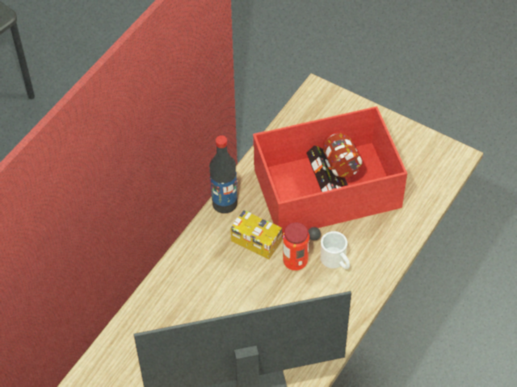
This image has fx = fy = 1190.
What is the depth value of the jar @ <342, 154>? Use metres. Roughly 3.42 metres
Depth of the bottle @ <223, 179> from the viewer? Use metres. Roughly 3.35 metres
is pixel <406, 102> more distant from the lens than pixel <229, 197> Yes
